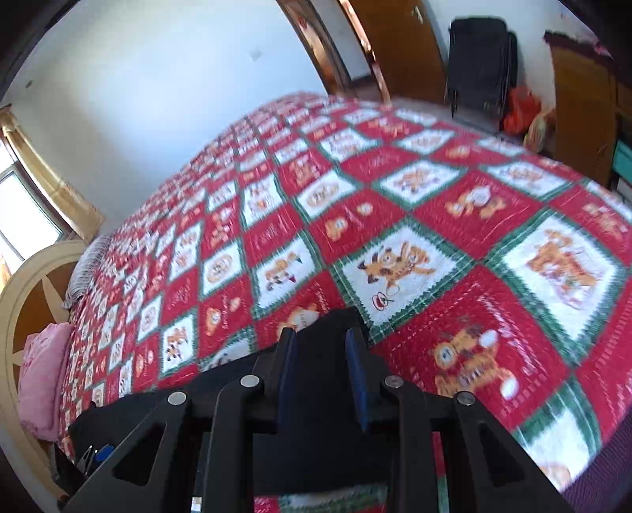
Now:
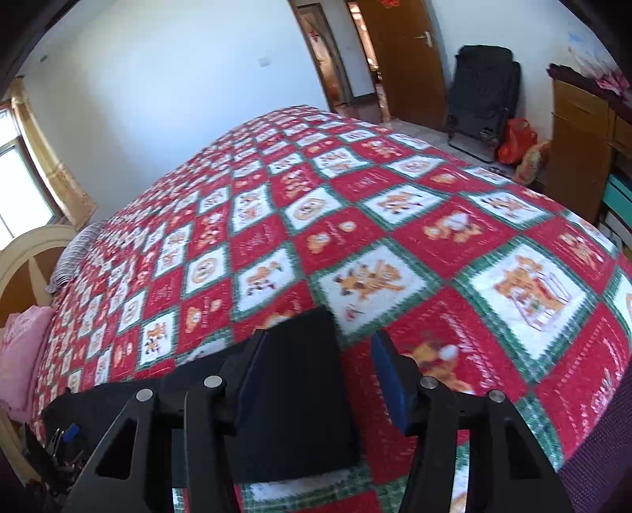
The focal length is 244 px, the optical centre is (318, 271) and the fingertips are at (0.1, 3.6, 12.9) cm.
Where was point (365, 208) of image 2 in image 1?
[382, 189]
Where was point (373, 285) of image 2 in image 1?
[400, 270]
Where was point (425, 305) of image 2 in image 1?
[458, 288]
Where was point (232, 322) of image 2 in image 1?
[254, 320]
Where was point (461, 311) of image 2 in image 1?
[498, 293]
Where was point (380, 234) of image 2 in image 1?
[401, 214]
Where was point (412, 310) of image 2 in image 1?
[445, 294]
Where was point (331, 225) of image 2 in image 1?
[348, 209]
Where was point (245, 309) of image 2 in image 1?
[266, 306]
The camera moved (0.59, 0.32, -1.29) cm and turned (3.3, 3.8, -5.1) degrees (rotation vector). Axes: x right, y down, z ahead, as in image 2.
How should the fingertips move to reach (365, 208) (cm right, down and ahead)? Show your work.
In image 1: (382, 189)
Lens distortion: small
Corrected for the turn = (382, 189) rotated by (-3.3, -3.8, 5.1) degrees = (370, 211)
Parallax in x = 370 - 365 = 5 px, too small to triangulate
Estimated depth ~ 29.8 cm
Right of the camera ~ 6.0 cm
Down from the camera ~ -8.0 cm
From the fingertips = (right, down, depth) - fingertips = (6.0, -8.0, 29.8) - (0.1, 3.6, 12.9) = (5.9, -11.6, 16.9) cm
Would the fingertips close on that exact spot? no
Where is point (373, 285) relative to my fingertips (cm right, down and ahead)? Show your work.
In image 1: (400, 270)
Lens distortion: small
Corrected for the turn = (400, 270) rotated by (-3.3, -3.8, 5.1) degrees = (382, 290)
Parallax in x = 382 - 373 = 9 px, too small to triangulate
Estimated depth ~ 19.8 cm
Right of the camera = (x - centre x) * depth / focal length = (373 - 318) * 19.8 / 244 = 4.5 cm
Down from the camera = (y - centre y) * depth / focal length = (285 - 271) * 19.8 / 244 = 1.1 cm
From the fingertips = (right, down, depth) - fingertips = (4.5, 1.1, 19.8) - (0.1, 3.6, 12.9) = (4.4, -2.5, 6.9) cm
Would the fingertips close on that exact spot? no
